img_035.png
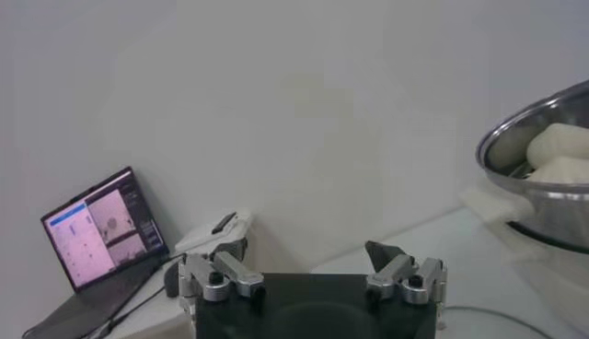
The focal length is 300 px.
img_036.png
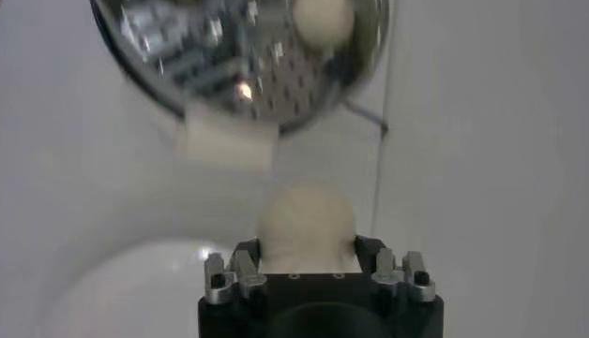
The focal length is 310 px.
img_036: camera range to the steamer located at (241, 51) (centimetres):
35.0
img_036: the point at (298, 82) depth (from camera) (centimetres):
37.6
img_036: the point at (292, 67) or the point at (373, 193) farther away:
point at (373, 193)
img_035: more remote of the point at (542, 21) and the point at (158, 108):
point at (158, 108)
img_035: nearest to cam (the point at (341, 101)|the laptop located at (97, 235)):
point at (341, 101)
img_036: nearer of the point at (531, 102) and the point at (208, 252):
point at (208, 252)
